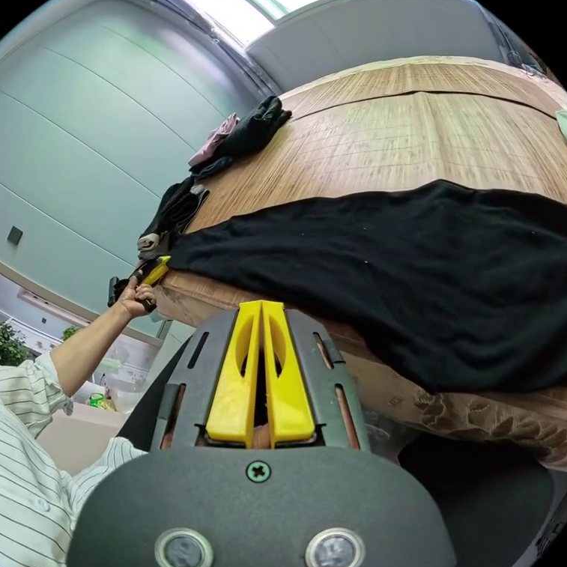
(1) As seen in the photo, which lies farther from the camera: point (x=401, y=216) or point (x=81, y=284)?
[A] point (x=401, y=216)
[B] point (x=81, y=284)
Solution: [B] point (x=81, y=284)
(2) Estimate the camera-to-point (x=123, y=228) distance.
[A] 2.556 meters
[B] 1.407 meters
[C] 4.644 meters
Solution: [B] 1.407 meters
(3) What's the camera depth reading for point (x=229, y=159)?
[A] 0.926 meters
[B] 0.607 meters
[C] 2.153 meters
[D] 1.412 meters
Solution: [A] 0.926 meters
